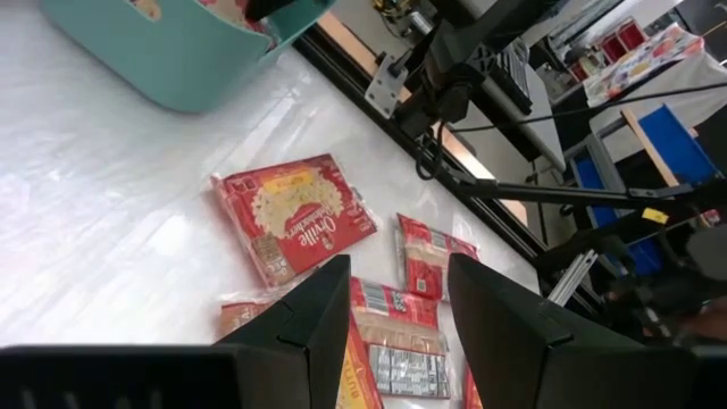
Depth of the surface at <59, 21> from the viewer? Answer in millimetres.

approx. 278 mm

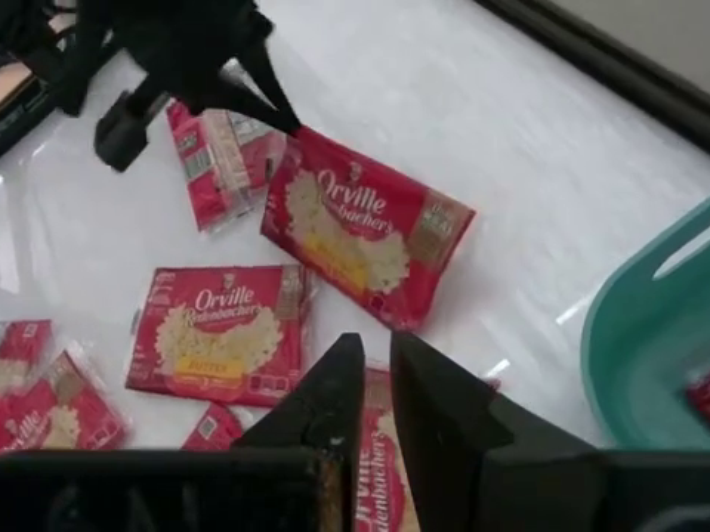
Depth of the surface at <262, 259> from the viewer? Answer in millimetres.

approx. 387 mm

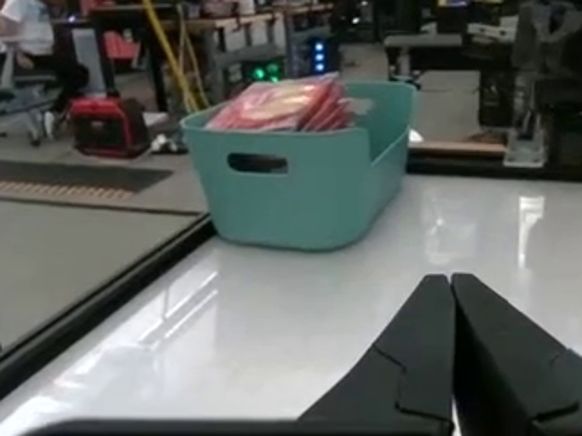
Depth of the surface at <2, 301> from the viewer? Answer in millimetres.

approx. 2407 mm

